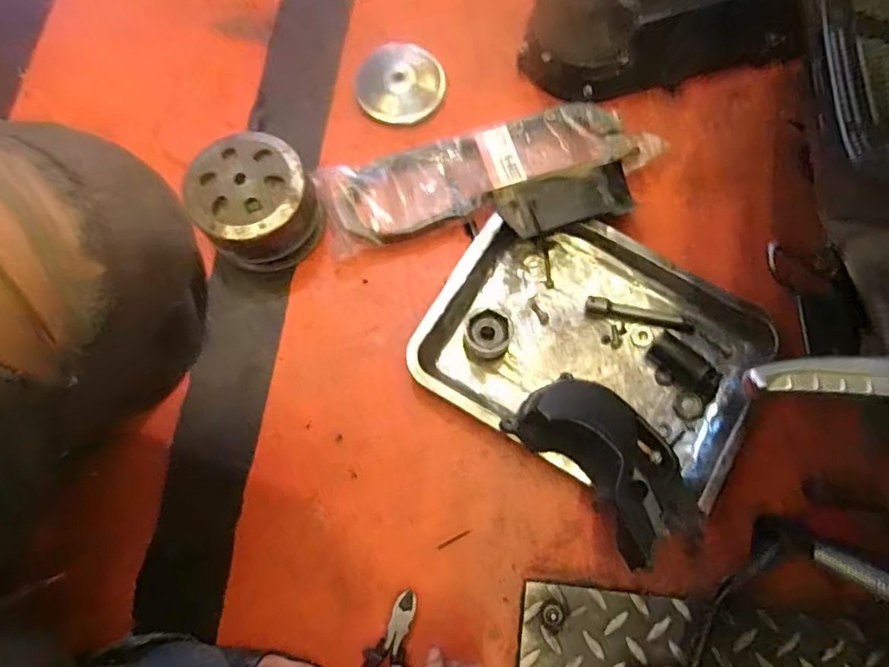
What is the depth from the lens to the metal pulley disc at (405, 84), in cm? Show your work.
Edge pixels: (353, 84), (446, 84)
True size parallel to the image plane ≈ 11.8 cm
Size in the image = 446 - 353 = 93 px
Focal length ≈ 550 px
Distance from the camera = focal length × true size / size in the image = 550 × 11.8 / 93 = 69.8 cm
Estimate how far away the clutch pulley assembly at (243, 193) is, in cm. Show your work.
Edge pixels: (251, 131), (251, 270)
True size parallel to the image plane ≈ 15.8 cm
Size in the image = 270 - 131 = 139 px
Distance from the camera = focal length × true size / size in the image = 550 × 15.8 / 139 = 62.5 cm
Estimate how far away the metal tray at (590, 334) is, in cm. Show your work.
Edge pixels: (440, 288), (750, 412)
True size parallel to the image plane ≈ 36.3 cm
Size in the image = √((750 - 440)² + (412 - 288)²) = 334 px
Distance from the camera = focal length × true size / size in the image = 550 × 36.3 / 334 = 59.8 cm
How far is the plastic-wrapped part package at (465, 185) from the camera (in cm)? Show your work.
Edge pixels: (330, 234), (659, 138)
True size parallel to the image plane ≈ 40.7 cm
Size in the image = √((659 - 330)² + (234 - 138)²) = 343 px
Distance from the camera = focal length × true size / size in the image = 550 × 40.7 / 343 = 65.3 cm
